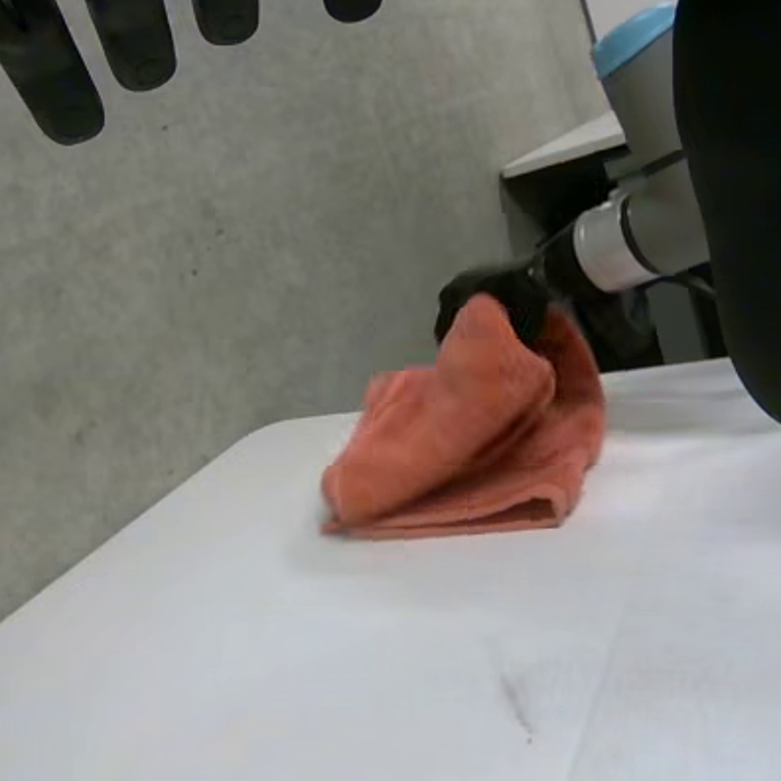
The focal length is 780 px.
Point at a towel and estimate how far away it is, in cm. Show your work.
Position in the image: (472, 444)
Edge pixels: (455, 315), (467, 532)
Size in pixels = √((467 - 455)² + (532 - 315)²) = 217 px
Actual size ≈ 15.8 cm
Depth = focal length × actual size / size in pixels = 780 × 15.8 / 217 = 56.8 cm
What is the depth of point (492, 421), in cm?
55.9
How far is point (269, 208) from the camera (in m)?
1.078
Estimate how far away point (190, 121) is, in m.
0.978
